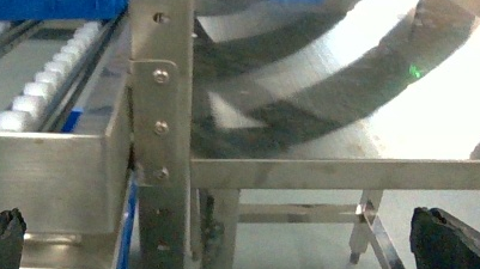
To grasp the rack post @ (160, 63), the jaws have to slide left.
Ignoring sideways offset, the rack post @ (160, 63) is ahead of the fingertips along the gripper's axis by 26.6 cm.
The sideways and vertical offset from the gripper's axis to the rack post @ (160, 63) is 2.1 cm left and 7.6 cm down.
